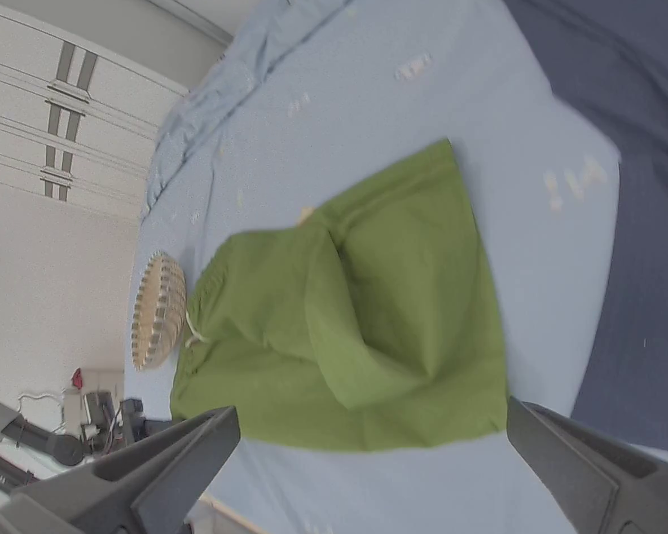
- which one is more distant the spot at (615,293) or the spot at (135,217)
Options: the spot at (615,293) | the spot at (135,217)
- the spot at (135,217)
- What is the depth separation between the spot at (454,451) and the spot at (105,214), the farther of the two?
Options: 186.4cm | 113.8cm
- 186.4cm
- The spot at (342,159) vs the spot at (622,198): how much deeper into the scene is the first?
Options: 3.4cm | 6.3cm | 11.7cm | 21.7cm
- 21.7cm
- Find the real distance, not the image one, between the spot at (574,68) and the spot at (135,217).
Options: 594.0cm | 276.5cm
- 276.5cm
